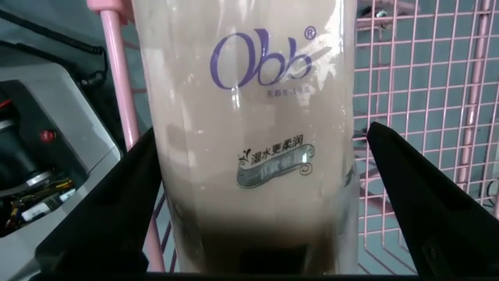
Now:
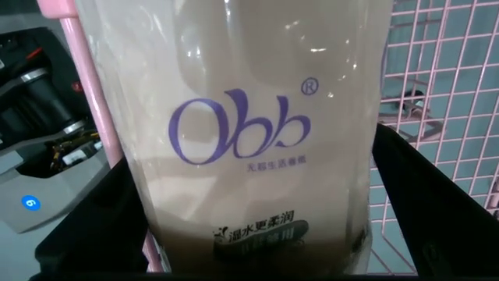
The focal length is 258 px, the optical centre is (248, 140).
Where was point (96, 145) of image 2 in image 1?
[61, 197]
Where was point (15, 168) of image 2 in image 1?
out of view
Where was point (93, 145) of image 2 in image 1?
[59, 197]
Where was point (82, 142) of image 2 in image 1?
[46, 195]
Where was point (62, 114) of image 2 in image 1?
[26, 165]
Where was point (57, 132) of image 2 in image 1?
[18, 185]
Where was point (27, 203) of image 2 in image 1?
out of view
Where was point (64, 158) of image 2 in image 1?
[23, 214]
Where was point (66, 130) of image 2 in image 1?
[29, 182]
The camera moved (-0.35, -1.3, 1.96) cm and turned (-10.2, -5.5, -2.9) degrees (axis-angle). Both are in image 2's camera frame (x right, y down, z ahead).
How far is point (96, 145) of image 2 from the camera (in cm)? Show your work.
Match in image 1: (61, 197)
Lens distortion: small
Without the rotation = (61, 197) rotated by (10.2, 5.5, 2.9) degrees = (98, 140)
Parallax in y = 140 − 145 = -5 px, too small to triangulate
Depth by eye ≈ 72.0 cm
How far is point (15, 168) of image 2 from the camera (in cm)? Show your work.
Match in image 1: out of view, so can't triangulate
Depth by eye ≈ 68.2 cm
